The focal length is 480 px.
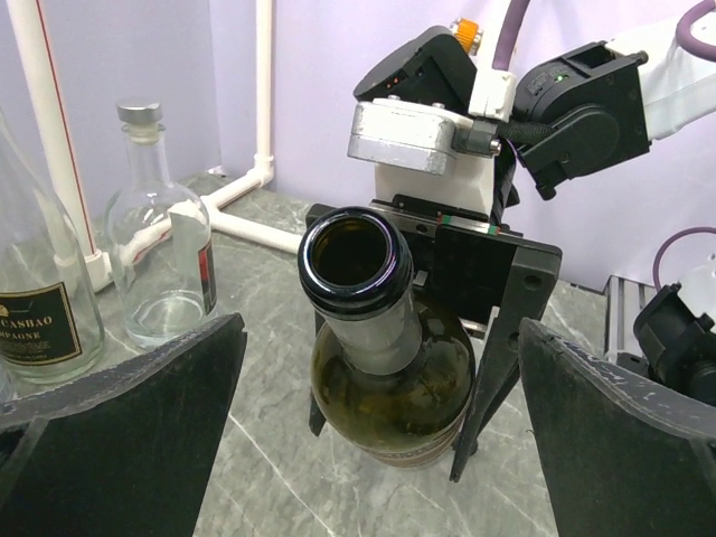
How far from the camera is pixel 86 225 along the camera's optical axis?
52.9cm

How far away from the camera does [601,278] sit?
71.4 centimetres

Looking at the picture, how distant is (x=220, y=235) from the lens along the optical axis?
70.8 cm

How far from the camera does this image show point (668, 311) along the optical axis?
1.323ft

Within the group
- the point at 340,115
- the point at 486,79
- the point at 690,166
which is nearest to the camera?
the point at 486,79

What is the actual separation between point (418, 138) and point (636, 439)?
0.148 m

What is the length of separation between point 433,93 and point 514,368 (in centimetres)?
16.0

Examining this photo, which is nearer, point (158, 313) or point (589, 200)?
point (158, 313)

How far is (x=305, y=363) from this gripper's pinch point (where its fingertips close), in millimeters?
376

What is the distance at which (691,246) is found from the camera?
2.089 feet

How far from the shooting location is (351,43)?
71.1 cm

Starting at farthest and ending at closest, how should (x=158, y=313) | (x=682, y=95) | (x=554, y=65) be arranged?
(x=158, y=313), (x=554, y=65), (x=682, y=95)

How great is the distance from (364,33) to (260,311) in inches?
16.78

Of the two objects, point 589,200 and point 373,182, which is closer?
point 589,200

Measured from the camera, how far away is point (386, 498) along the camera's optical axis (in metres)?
0.392

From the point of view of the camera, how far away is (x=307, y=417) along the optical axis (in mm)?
454

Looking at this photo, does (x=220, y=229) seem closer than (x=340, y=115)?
Yes

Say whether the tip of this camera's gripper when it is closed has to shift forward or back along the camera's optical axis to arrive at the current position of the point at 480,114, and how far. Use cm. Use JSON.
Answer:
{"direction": "forward", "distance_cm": 4.5}

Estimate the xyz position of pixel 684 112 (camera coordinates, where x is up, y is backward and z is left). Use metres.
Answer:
(0.092, -0.268, -0.193)

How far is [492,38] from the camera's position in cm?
62.5

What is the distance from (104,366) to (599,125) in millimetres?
478

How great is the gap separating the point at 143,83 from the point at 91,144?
121 mm

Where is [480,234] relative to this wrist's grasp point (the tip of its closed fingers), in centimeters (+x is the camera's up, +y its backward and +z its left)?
(3.5, -7.5, -5.1)

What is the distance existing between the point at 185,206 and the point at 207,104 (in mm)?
459

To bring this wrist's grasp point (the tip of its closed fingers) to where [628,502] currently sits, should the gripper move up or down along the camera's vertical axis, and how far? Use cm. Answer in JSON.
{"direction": "down", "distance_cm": 1.9}

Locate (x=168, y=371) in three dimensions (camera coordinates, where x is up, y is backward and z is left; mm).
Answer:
(-22, -105, 40)

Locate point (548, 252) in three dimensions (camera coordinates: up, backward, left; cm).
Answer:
(0.7, -21.5, -8.8)
